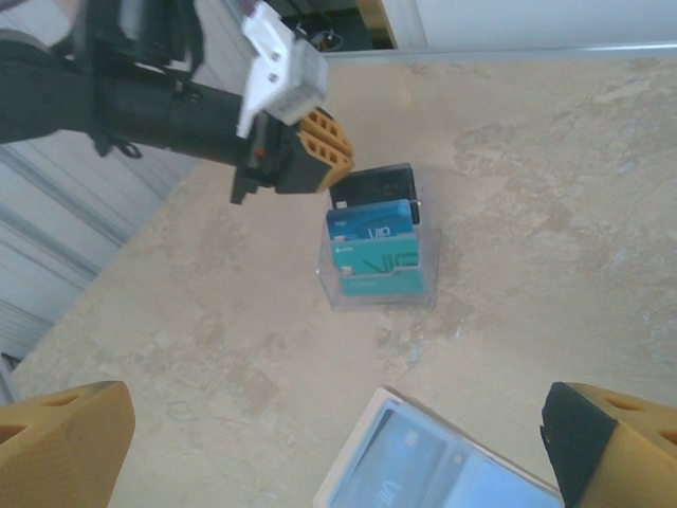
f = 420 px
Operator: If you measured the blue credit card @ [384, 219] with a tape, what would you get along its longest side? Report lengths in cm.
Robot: roughly 8.5 centimetres
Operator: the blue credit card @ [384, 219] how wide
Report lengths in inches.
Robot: roughly 1.3 inches
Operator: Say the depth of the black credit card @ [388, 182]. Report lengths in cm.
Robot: roughly 40.2 centimetres
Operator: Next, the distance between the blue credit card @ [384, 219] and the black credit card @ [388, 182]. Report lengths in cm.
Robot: roughly 3.7 centimetres
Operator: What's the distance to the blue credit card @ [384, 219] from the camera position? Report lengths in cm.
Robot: roughly 39.5 centimetres
